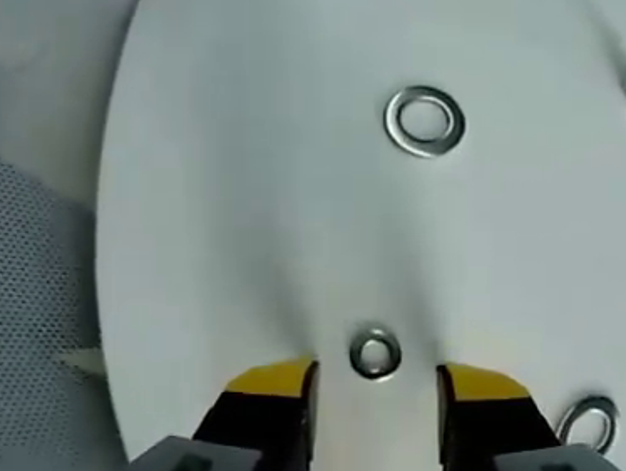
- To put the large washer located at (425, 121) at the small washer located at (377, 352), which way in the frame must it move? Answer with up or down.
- Down
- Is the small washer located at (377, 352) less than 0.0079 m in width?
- Nope
